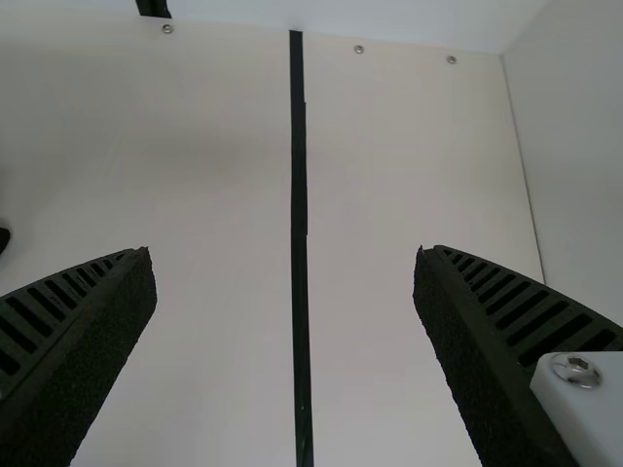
- In this image, which is closer: the spot at (190, 440) or the spot at (434, 128)?
- The spot at (190, 440).
- What is the depth value of the spot at (266, 219)?
- 439mm.
- Please report the distance between the lens and the spot at (108, 102).
- 449mm.
- Tell me if the spot at (151, 67) is nearer to the camera than 1200mm. (yes/no)
- Yes.
- What is the depth value of the spot at (4, 136)?
- 418mm.
- Are the camera and the spot at (559, 103) separated by more than 1000mm? (yes/no)
- No.
